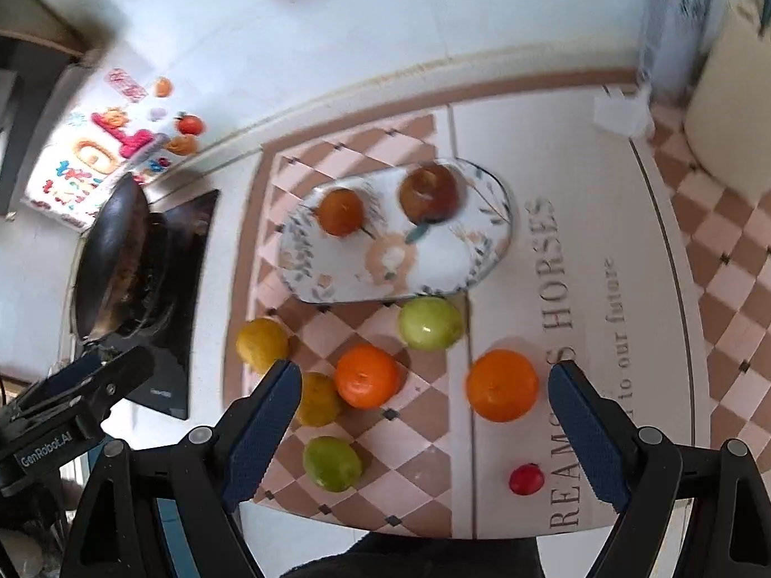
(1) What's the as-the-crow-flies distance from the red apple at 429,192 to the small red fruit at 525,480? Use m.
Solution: 0.281 m
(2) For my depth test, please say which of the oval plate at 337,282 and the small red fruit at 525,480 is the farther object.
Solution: the oval plate
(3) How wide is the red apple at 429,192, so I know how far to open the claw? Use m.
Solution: 0.061 m
